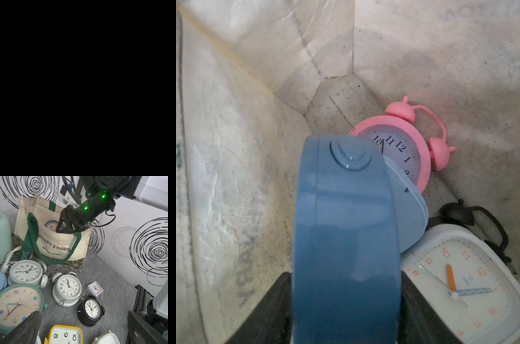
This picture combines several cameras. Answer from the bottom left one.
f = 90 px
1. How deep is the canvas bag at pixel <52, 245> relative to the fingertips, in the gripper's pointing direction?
Estimated 28.9 centimetres.
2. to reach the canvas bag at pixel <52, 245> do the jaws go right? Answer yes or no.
No.
